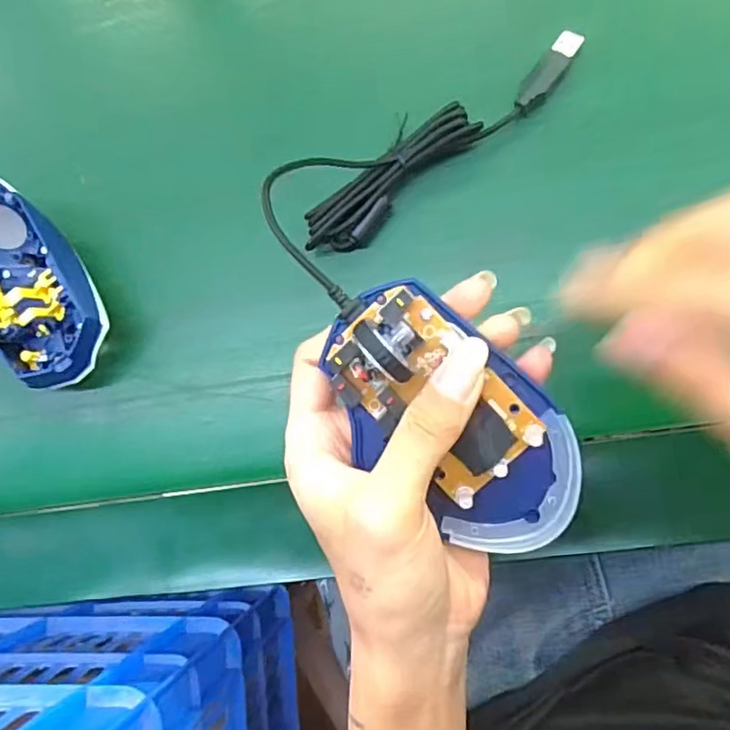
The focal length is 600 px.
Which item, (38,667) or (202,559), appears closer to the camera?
(202,559)

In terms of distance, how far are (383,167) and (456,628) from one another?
8.50 inches

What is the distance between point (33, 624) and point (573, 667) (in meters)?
0.398

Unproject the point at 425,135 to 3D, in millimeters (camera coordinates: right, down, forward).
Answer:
(30, -116, 304)

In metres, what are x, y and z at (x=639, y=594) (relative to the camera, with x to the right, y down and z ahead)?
(0.153, 0.128, 0.337)

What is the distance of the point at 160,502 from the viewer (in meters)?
0.320

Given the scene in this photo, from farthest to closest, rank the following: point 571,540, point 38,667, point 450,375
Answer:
point 38,667 → point 571,540 → point 450,375

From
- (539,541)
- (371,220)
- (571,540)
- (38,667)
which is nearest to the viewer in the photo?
(539,541)

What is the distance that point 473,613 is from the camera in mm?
240

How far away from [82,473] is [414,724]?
0.721 ft

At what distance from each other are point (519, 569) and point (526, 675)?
55 mm

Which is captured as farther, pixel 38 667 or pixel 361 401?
pixel 38 667

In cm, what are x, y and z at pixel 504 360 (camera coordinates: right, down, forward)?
(5.2, -0.2, 22.5)

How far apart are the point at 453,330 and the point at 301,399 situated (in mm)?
67

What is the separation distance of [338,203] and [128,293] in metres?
0.135

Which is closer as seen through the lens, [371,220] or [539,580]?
[371,220]

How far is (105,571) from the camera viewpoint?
1.070ft

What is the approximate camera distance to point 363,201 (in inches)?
12.08

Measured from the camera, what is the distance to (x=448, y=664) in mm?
236

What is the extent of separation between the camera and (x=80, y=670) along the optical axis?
39.4 centimetres

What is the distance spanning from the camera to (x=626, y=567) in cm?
34.3

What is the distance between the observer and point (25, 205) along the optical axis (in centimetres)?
30.8

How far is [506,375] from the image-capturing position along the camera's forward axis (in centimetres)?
22.6
